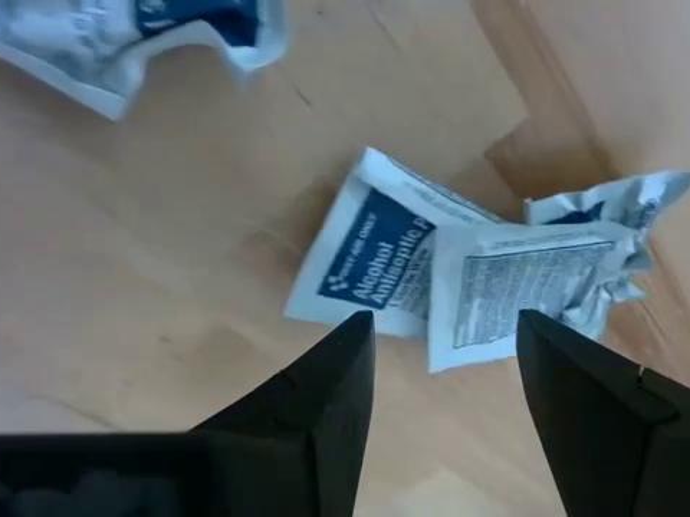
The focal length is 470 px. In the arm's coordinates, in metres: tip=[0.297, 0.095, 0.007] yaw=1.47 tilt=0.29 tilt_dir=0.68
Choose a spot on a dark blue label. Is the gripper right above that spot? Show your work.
Dark blue label: pixel (388, 231)
Spot straight below the gripper: (446, 308)
Gap right in the picture: about -0.014 m
Gap up in the picture: about 0.022 m
Picture right, in the arm's axes = (cos(yaw), sin(yaw)) = (cos(1.47), sin(1.47)) = (0.101, 0.995)
Picture up, in the arm's axes = (-sin(yaw), cos(yaw)) = (-0.995, 0.101)
Move = gap right * picture right + gap up * picture up = -0.014 * (0.101, 0.995) + 0.022 * (-0.995, 0.101) = (-0.023, -0.012) m
Goal = tip + move = (0.297, 0.095) + (-0.023, -0.012) = (0.274, 0.083) m
Length of the move = sqrt((-0.023)^2 + (-0.012)^2) = 0.026 m
Lined up (within 0.02 m)? 0.026 >= 0.02, so no
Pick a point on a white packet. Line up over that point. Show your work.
White packet: pixel (81, 43)
Spot straight below the gripper: (446, 308)
Gap right in the picture: about -0.063 m
Gap up in the picture: about 0.064 m
Picture right, in the arm's axes = (cos(yaw), sin(yaw)) = (cos(1.47), sin(1.47)) = (0.101, 0.995)
Picture up, in the arm's axes = (-sin(yaw), cos(yaw)) = (-0.995, 0.101)
Move = gap right * picture right + gap up * picture up = -0.063 * (0.101, 0.995) + 0.064 * (-0.995, 0.101) = (-0.070, -0.056) m
Goal = tip + move = (0.297, 0.095) + (-0.070, -0.056) = (0.227, 0.039) m
Length of the move = sqrt((-0.070)^2 + (-0.056)^2) = 0.090 m
Already lined up (within 0.02 m)? 0.090 >= 0.02, so no
